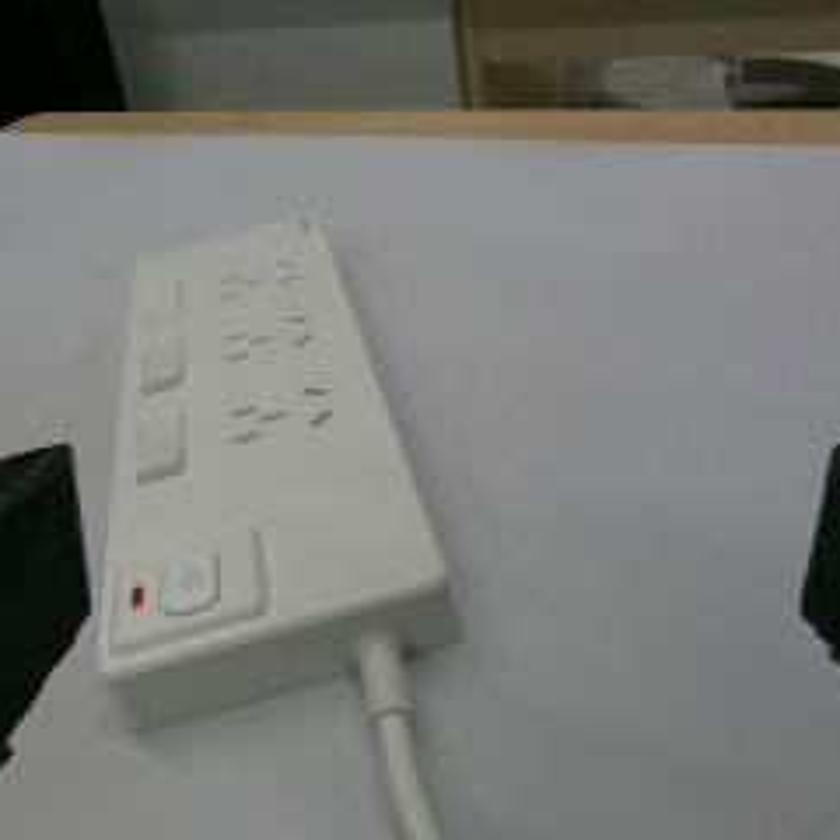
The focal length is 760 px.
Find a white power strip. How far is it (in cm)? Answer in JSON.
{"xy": [274, 558], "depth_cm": 19.0}
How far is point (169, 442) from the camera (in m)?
0.232
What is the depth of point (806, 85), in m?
1.771
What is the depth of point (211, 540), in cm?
19.8
